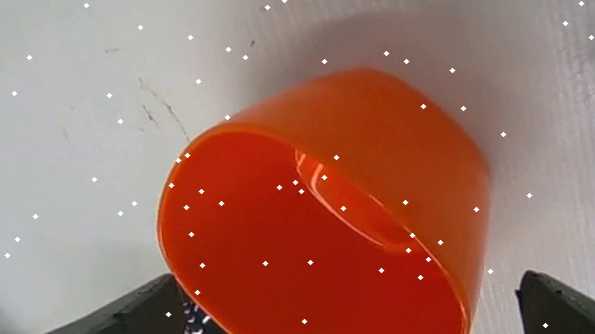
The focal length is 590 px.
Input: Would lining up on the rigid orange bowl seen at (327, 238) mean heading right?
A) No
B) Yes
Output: A)
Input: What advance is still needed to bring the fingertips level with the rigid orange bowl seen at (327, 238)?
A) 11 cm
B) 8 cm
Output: B)
